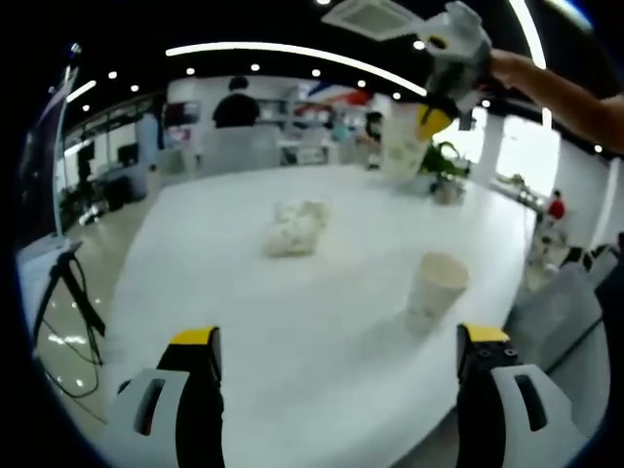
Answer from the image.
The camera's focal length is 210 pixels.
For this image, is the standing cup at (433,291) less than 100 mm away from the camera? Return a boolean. False
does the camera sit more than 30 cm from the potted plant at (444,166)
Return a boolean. True
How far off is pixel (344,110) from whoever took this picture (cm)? 508.9 cm, roughly.
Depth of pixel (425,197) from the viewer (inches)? It's 34.2 in away.
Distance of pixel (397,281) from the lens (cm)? That's 35.0 cm.
